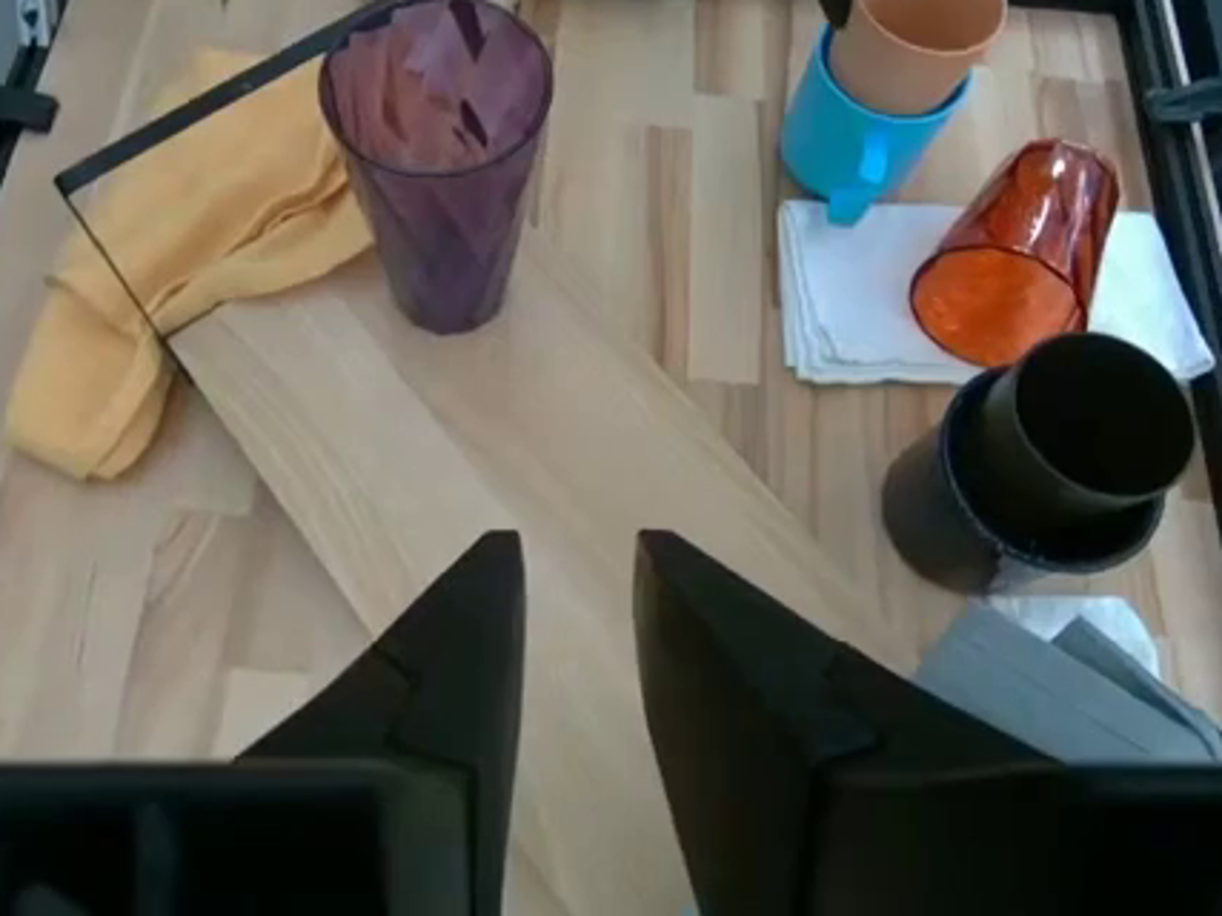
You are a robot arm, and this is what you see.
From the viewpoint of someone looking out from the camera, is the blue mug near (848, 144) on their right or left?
right
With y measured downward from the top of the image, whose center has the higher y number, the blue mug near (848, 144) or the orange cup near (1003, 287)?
the orange cup
